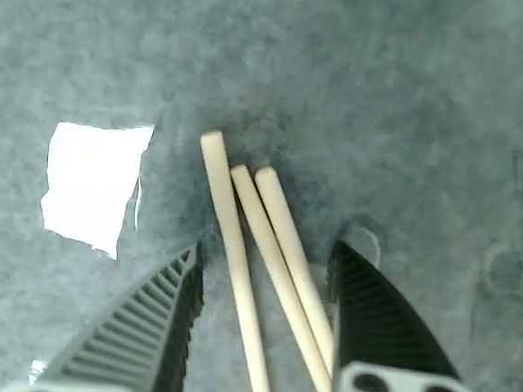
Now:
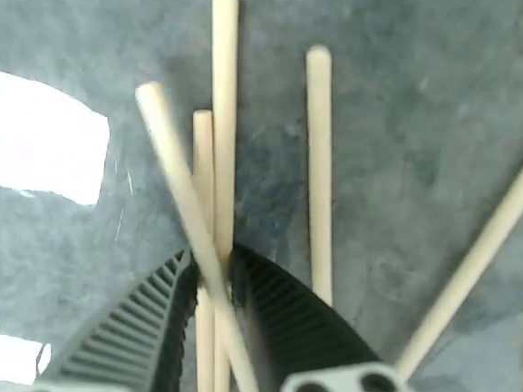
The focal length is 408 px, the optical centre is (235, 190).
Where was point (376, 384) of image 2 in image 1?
on the gripper
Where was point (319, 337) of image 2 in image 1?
on the gripper
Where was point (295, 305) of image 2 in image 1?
on the gripper
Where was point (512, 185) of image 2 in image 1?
out of view
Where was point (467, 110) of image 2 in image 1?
out of view
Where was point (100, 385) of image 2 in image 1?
on the gripper
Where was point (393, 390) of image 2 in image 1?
on the gripper
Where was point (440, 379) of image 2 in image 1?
out of view
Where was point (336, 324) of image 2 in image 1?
on the gripper
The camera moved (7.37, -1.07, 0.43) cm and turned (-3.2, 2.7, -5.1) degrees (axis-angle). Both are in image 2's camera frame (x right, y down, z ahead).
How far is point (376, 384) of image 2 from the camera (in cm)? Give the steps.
In image 1: it moves with the camera, so can't triangulate
Depth by eye ≈ 7.4 cm
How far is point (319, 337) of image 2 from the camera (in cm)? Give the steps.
In image 1: it moves with the camera, so can't triangulate
Depth by eye ≈ 8.6 cm
